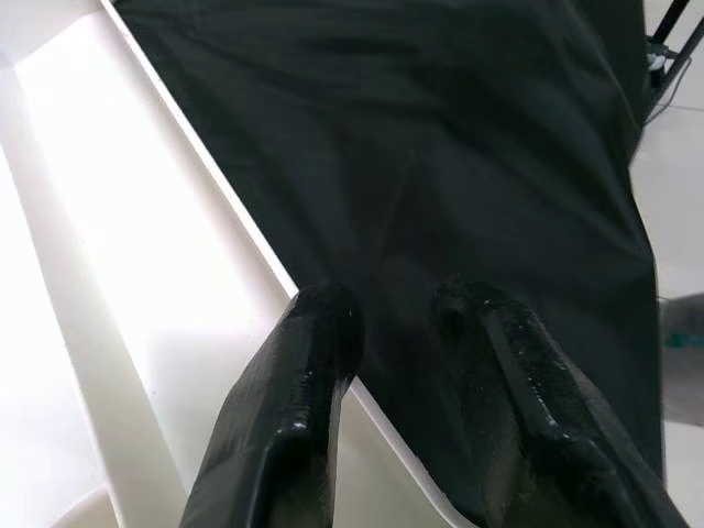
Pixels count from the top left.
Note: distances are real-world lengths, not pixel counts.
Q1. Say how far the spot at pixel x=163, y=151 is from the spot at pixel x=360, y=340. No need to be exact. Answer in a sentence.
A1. The distance is about 13 cm.

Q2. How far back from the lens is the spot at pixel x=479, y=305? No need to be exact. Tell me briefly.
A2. Around 8 cm.

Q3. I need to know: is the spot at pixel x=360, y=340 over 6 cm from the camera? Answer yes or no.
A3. yes

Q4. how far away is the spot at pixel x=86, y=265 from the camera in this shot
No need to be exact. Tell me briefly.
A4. Approximately 16 cm.

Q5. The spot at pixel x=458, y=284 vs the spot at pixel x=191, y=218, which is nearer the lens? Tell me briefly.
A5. Closer: the spot at pixel x=458, y=284

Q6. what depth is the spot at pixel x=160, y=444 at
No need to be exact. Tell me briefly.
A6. 13 cm from the camera.

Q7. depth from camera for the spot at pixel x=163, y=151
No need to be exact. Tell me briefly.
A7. 18 cm from the camera.

